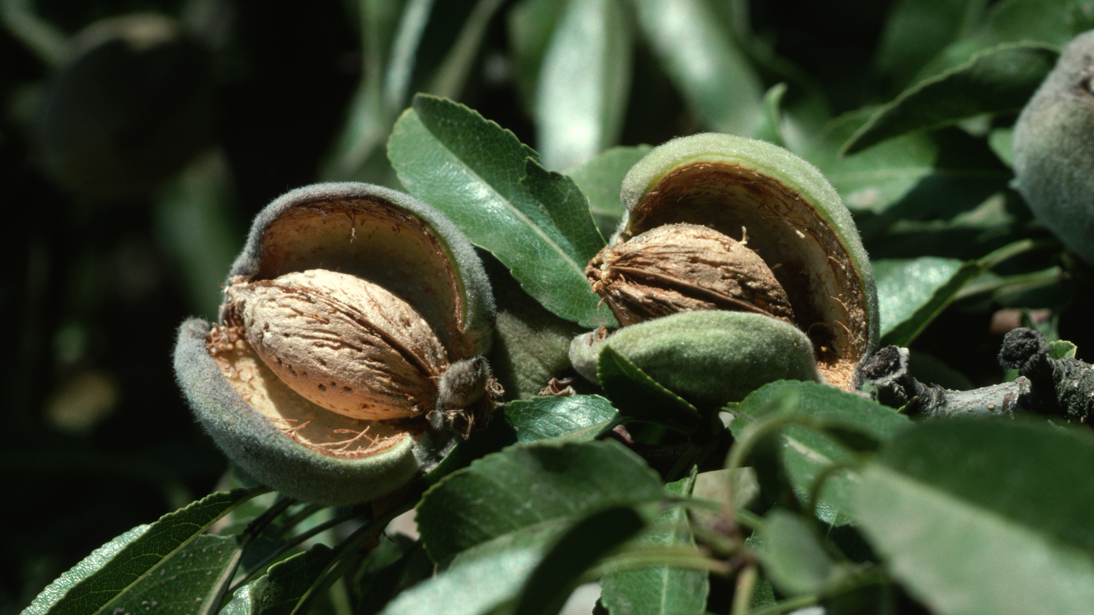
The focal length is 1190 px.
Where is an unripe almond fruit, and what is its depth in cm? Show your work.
Pixel: (343, 345)
Edge pixels: (252, 474), (436, 211)
Span in the image = sqrt((436 - 252)^2 + (474 - 211)^2) = 321 px
True span: about 4.5 cm
Depth = focal length * true span / span in the image = 1190 * 4.5 / 321 = 16.7 cm
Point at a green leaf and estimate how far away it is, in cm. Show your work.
Pixel: (529, 491)
Edge pixels: (418, 520), (646, 465)
Span in the image = sqrt((646 - 418)^2 + (520 - 465)^2) = 235 px
True span: about 2.6 cm
Depth = focal length * true span / span in the image = 1190 * 2.6 / 235 = 13.2 cm
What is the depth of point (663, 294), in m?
0.158
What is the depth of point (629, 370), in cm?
14.7
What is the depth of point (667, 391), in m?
0.148
